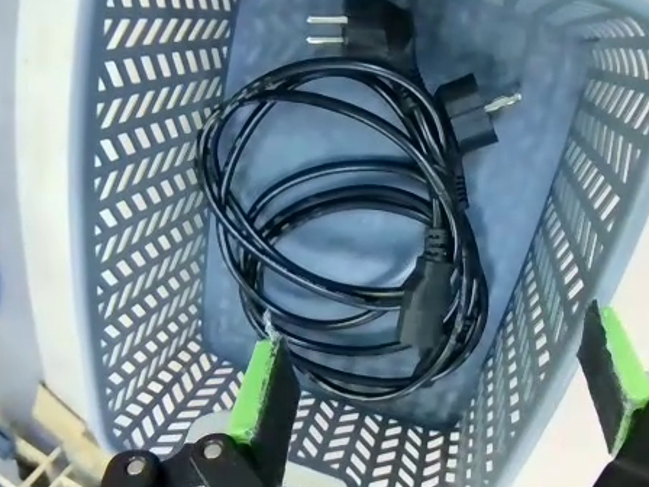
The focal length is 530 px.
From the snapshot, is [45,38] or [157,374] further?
[45,38]

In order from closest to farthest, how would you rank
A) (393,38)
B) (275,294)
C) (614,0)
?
(614,0) → (393,38) → (275,294)

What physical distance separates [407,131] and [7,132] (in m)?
1.872

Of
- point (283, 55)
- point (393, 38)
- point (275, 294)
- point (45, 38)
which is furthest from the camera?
point (45, 38)

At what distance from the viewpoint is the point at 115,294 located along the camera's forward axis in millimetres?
272

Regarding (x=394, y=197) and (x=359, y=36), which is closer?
(x=359, y=36)

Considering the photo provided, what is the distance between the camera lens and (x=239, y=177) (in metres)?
0.329

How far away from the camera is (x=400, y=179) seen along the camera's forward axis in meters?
0.297

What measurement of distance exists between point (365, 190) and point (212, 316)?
15.9cm

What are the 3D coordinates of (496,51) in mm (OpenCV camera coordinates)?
(89, -100, 253)

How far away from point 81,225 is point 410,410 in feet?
0.832

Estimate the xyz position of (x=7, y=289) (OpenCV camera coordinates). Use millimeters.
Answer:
(-1389, 212, 2015)

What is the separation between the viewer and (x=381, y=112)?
284 millimetres

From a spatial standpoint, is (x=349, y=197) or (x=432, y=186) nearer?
(x=432, y=186)

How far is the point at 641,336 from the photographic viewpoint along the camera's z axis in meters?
0.291

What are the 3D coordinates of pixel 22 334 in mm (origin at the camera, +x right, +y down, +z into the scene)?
(-1382, 423, 2111)

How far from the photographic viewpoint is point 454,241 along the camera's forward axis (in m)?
0.265

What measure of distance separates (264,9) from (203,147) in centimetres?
8.8

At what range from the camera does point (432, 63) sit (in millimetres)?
266

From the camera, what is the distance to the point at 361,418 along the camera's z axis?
1.199ft

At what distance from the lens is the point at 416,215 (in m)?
0.296

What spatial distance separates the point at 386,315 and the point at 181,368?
15.3cm

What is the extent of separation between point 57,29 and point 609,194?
168.9cm
